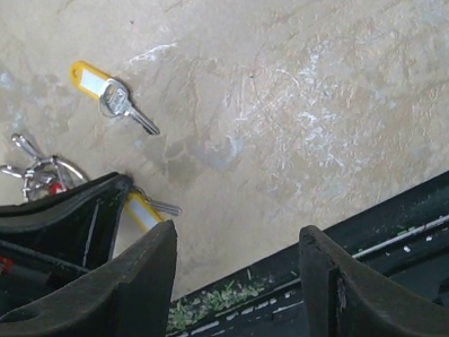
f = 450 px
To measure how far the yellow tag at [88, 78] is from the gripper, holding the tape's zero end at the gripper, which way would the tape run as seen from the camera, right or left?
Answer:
Left.
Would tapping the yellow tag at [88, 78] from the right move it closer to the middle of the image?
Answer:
No.
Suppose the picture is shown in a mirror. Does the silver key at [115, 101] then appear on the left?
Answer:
No.
